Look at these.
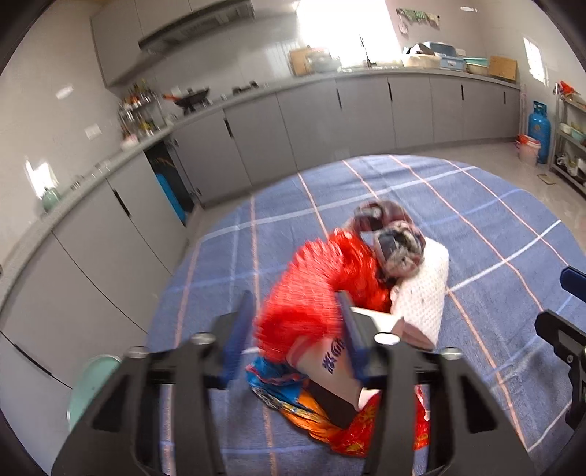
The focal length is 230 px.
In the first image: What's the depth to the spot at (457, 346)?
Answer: around 0.132 meters
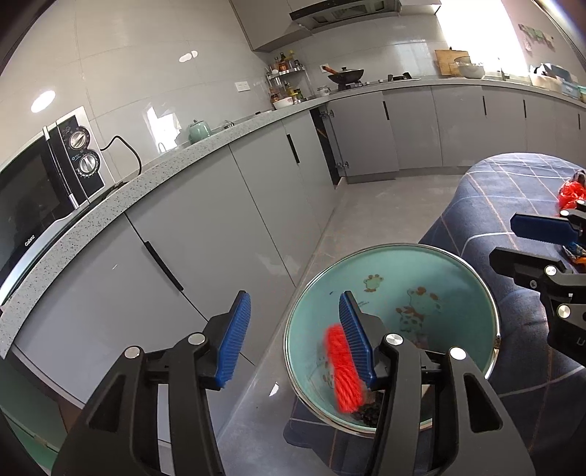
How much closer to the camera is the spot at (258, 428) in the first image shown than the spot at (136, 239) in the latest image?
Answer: 0.273 meters
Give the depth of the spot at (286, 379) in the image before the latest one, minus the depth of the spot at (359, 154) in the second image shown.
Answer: -1.544 meters
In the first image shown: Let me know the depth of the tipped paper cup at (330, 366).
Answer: around 0.107 meters
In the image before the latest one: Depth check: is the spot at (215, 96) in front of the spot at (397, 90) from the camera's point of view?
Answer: no
